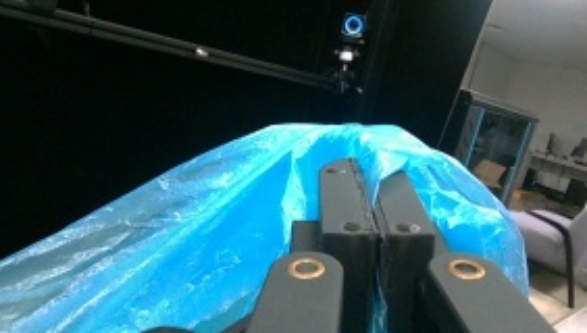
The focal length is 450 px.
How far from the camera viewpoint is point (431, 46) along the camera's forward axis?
140.8 cm

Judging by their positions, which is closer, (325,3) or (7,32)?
(7,32)

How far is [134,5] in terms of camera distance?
1098mm

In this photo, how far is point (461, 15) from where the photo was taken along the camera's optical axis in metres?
1.342

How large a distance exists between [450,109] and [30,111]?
3.725 ft

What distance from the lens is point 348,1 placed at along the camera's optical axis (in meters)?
1.448

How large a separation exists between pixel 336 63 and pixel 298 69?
143 millimetres

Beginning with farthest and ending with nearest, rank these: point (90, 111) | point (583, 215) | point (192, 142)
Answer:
point (583, 215)
point (192, 142)
point (90, 111)

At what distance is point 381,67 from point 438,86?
211 mm

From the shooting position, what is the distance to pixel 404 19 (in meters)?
1.463

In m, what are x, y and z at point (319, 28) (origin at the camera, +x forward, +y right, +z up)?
(1.433, 0.085, 0.438)

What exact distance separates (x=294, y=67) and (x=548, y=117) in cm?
607.9

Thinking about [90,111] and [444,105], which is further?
[444,105]

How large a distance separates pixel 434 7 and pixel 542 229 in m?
2.171

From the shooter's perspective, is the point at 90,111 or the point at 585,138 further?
the point at 585,138

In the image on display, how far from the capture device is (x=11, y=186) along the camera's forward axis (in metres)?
1.098

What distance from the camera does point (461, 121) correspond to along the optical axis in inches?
57.35

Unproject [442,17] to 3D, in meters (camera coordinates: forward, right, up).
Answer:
(1.381, 0.464, 0.463)

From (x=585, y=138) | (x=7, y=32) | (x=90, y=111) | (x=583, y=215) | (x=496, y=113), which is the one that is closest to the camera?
(x=7, y=32)

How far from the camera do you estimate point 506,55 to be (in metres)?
6.572

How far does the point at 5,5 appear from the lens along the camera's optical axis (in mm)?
905

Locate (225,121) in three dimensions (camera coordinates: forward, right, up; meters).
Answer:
(1.359, -0.197, 0.133)

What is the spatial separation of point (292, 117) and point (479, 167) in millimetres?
756
